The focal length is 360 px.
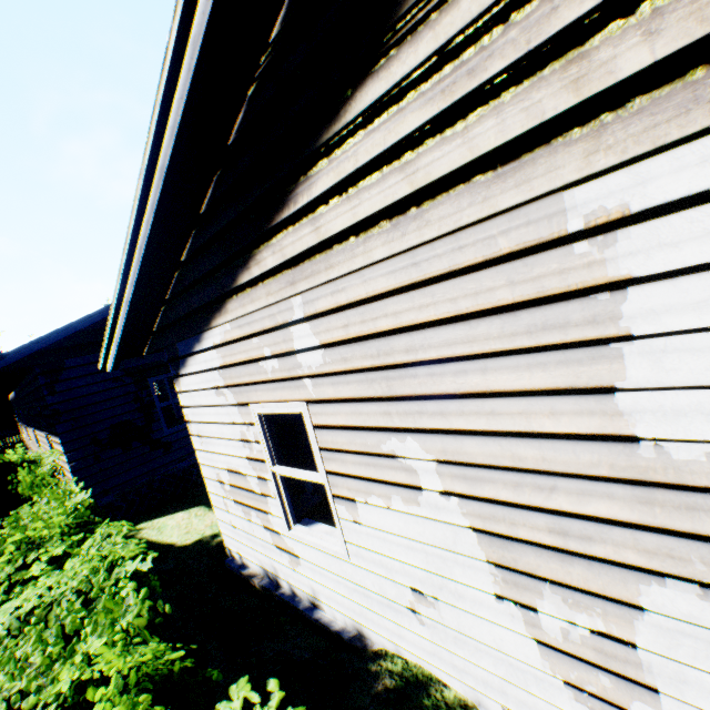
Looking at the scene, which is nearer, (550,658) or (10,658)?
(10,658)

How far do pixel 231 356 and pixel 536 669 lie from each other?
145 inches

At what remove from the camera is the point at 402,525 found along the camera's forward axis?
111 inches

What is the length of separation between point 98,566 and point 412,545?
2.20 metres

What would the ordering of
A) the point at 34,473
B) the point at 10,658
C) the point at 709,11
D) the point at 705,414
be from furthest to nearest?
the point at 34,473, the point at 10,658, the point at 705,414, the point at 709,11

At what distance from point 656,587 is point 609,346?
3.97 feet

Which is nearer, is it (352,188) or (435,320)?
(435,320)

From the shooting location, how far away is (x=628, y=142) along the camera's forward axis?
1406 mm

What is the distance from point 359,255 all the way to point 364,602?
3.23m

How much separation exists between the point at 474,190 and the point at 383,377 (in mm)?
1318

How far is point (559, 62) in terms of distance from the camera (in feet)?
4.88

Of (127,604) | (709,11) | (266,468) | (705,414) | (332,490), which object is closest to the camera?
(709,11)

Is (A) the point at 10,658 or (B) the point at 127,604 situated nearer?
(A) the point at 10,658

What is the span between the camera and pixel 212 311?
13.3 feet

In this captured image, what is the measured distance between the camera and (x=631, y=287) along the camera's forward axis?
1.51 metres

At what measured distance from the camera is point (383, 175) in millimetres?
2168

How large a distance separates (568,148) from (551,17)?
0.52 m

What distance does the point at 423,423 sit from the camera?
242 cm

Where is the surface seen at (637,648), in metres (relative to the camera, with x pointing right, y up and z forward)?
(1.47, -1.53, 1.85)

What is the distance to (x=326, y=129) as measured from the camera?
93.1 inches

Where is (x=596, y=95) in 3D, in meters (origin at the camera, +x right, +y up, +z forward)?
(0.98, 1.05, 1.44)

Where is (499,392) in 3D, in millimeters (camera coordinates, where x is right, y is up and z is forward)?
(819, -210, 2008)

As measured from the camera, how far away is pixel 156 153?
2.86 meters
